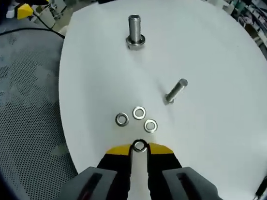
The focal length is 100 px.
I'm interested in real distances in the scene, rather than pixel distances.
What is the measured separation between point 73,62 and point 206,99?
273 millimetres

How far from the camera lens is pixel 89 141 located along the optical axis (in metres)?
0.137

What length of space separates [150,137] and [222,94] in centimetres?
16.5

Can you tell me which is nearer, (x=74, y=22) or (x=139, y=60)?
(x=139, y=60)

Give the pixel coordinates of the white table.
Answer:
(224, 128)

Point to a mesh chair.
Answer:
(26,128)

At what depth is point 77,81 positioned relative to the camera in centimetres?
16.9

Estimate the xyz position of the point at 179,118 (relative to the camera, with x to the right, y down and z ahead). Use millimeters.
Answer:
(68, 28, 140)

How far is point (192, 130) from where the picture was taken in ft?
0.438

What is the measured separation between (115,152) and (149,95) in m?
0.097

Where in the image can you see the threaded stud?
(135,30)

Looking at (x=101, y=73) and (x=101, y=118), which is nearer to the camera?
(x=101, y=118)

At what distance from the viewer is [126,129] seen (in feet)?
0.461

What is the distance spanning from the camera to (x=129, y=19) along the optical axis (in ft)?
0.399

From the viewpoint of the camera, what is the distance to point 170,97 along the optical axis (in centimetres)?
12.9

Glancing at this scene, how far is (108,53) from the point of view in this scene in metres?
0.182

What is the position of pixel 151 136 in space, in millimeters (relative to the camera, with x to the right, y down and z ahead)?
(25, 50, 136)

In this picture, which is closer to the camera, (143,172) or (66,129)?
(143,172)

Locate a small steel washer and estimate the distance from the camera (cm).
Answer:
(139,146), 13.0 cm

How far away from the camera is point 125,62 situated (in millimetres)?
173

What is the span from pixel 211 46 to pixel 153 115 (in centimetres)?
24.3
